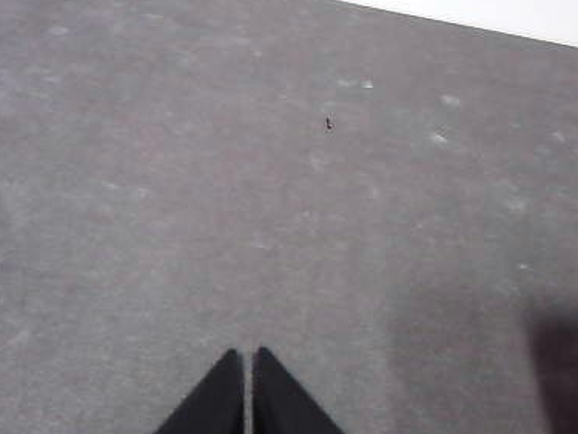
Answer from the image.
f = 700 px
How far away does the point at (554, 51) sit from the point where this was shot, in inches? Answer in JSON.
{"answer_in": 28.1}

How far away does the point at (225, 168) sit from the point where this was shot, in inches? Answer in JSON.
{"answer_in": 16.2}

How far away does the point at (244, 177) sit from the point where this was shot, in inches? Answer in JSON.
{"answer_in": 16.0}

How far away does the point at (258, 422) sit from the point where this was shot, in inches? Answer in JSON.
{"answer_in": 4.0}

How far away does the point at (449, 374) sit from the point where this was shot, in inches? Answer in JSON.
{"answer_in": 12.1}

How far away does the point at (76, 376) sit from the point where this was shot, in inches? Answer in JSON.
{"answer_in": 10.5}

